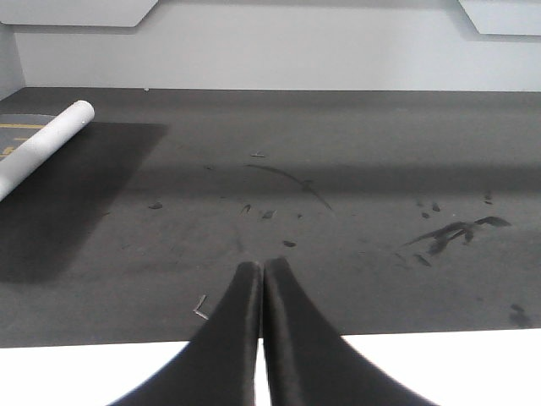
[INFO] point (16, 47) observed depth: 89 cm
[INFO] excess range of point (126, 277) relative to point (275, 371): 29 cm
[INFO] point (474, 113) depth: 83 cm
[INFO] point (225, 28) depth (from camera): 89 cm
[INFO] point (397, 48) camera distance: 93 cm
